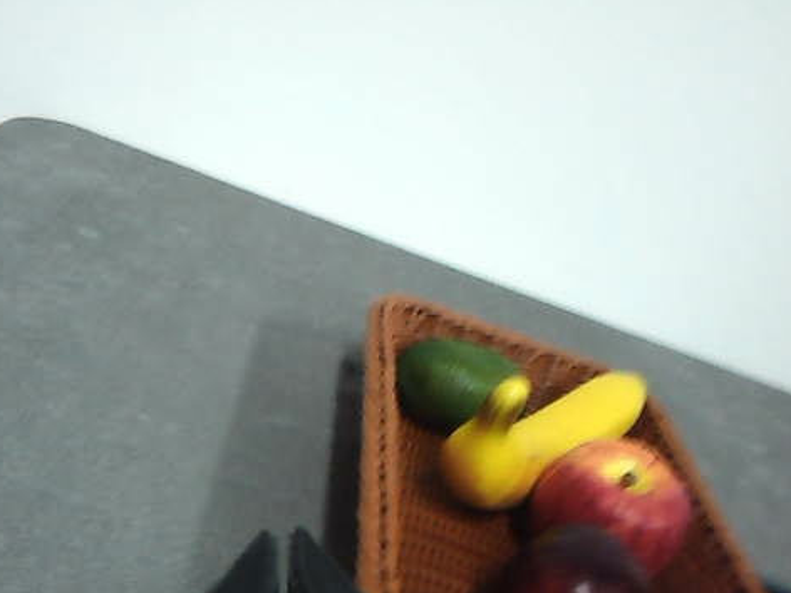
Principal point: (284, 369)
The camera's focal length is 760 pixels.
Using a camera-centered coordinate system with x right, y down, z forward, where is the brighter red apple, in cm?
[15.2, 5.8, 35.5]
